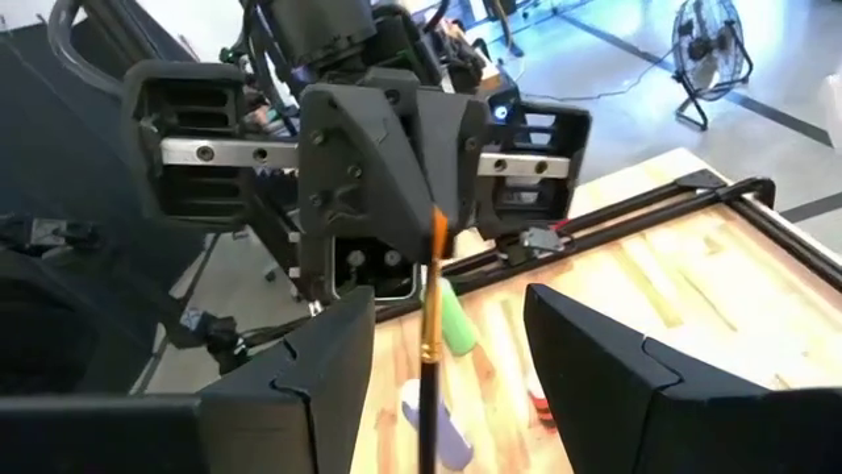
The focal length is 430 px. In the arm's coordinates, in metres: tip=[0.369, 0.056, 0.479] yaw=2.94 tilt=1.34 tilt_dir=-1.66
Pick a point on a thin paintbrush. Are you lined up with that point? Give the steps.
Thin paintbrush: at (430, 310)
Where the gripper would land if lowered straight down: below the picture
Offset right in the picture ≈ -0.009 m
Offset up in the picture ≈ 0.003 m
Picture right, in the arm's axes = (cos(yaw), sin(yaw)) = (cos(2.94), sin(2.94)) = (-0.980, 0.200)
Picture up, in the arm's axes = (-sin(yaw), cos(yaw)) = (-0.200, -0.980)
Move = offset right × picture right + offset up × picture up = -0.009 × (-0.980, 0.200) + 0.003 × (-0.200, -0.980) = (0.008, -0.005) m
New position = tip + move = (0.369, 0.056) + (0.008, -0.005) = (0.377, 0.051) m
Length of the move = √(0.008² + (-0.005)²) = 0.009 m
Lined up (within 0.02 m)? 0.009 < 0.02, so yes
